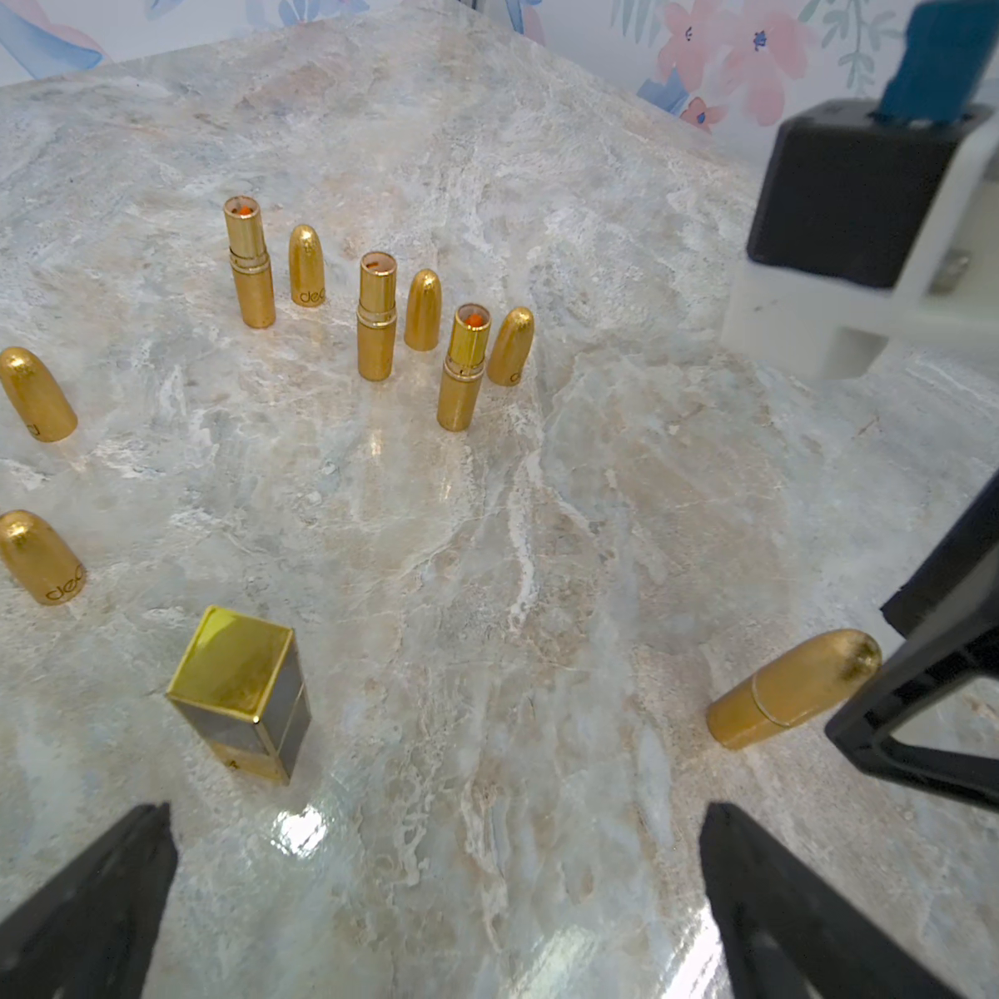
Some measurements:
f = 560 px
(1) up or down in the picture so the gripper points at the bullet-shaped cap at column 30, row 386
Solution: up
(2) The bullet-shaped cap at column 30, row 386 is to the right of the end effector, true? Answer yes or no.
Solution: No.
(3) Is the lipstick tube at column 246, row 241 inside 0.54 m of the manipulator's finger tips? Answer yes or no.
Solution: Yes.
(4) Robot, how far forward along the approach axis is the bullet-shaped cap at column 30, row 386 from your fingertips? Report lengths in meters. Digits only.
Solution: 0.166
